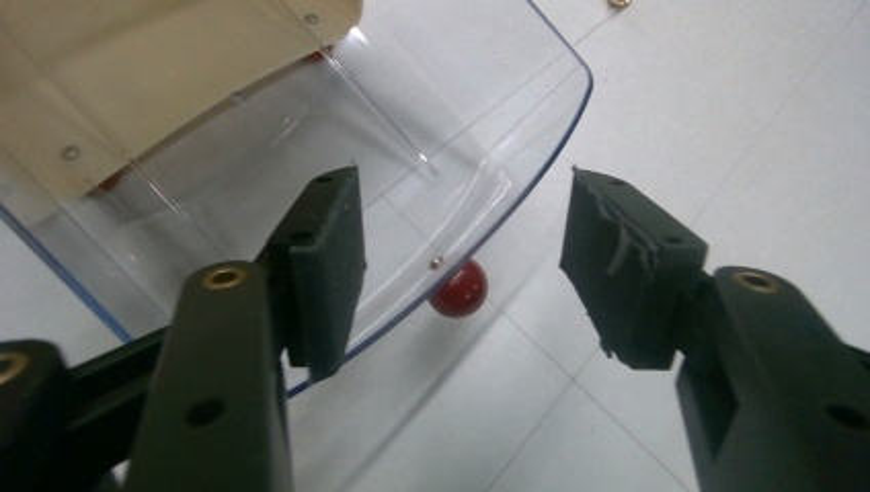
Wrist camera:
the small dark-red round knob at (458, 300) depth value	5 in.
